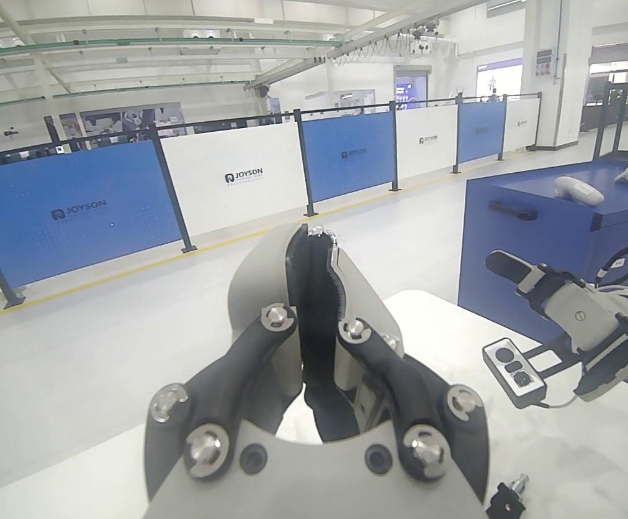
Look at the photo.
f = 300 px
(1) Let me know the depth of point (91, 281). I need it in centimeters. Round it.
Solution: approximately 259cm
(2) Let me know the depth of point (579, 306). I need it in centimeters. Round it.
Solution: approximately 25cm
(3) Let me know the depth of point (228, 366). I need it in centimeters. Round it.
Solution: approximately 8cm
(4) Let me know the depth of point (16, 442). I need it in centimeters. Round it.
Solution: approximately 115cm
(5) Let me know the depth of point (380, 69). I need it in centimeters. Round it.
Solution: approximately 567cm
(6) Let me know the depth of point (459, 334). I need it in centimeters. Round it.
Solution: approximately 59cm
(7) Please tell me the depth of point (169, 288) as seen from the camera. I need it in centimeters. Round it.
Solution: approximately 228cm
